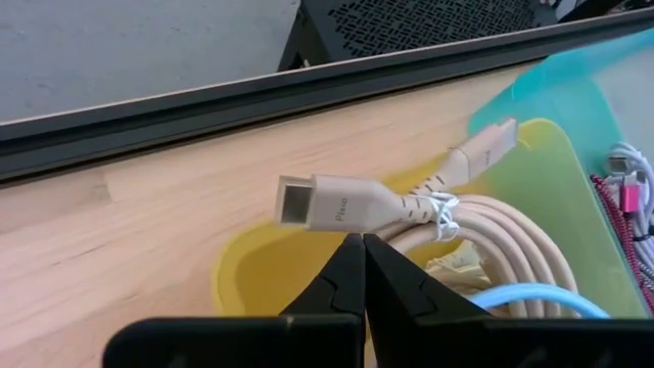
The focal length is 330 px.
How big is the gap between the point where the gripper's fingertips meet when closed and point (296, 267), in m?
0.072

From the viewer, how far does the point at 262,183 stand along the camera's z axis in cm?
17.2

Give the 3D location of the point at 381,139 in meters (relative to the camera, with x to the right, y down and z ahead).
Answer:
(0.032, -0.029, 0.202)

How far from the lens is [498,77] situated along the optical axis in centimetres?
24.6

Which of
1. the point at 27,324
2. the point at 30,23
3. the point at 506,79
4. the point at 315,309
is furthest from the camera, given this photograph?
the point at 30,23

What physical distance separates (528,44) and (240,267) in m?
0.268

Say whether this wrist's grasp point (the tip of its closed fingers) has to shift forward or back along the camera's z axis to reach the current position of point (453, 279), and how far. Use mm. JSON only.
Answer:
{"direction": "forward", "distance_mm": 42}

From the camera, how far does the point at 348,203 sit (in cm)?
10.9

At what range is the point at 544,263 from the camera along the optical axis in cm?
13.8

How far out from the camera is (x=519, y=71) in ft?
0.841

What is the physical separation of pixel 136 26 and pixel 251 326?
1147mm

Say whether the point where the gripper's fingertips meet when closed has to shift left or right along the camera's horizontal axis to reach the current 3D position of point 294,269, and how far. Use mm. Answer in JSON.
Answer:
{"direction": "left", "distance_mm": 28}

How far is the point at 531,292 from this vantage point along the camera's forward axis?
0.406 feet

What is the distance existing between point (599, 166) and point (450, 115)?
0.142 m

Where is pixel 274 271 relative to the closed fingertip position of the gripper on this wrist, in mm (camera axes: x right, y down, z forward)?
(-38, 24, 59)

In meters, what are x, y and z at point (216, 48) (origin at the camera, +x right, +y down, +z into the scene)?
(-0.343, -0.418, 0.992)

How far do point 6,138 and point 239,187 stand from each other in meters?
0.095

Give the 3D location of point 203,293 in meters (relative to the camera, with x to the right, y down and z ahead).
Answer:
(-0.059, 0.050, 0.155)

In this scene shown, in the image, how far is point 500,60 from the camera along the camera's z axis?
0.243 metres

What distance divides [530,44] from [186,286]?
0.294 metres

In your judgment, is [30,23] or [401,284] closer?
[401,284]

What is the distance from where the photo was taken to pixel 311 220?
10.8 cm

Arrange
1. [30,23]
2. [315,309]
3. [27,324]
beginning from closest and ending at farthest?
[315,309] → [27,324] → [30,23]

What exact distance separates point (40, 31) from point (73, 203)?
3.396 ft

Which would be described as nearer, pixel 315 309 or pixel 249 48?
pixel 315 309

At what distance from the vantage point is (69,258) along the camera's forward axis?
5.54 inches

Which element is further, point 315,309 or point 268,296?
point 268,296
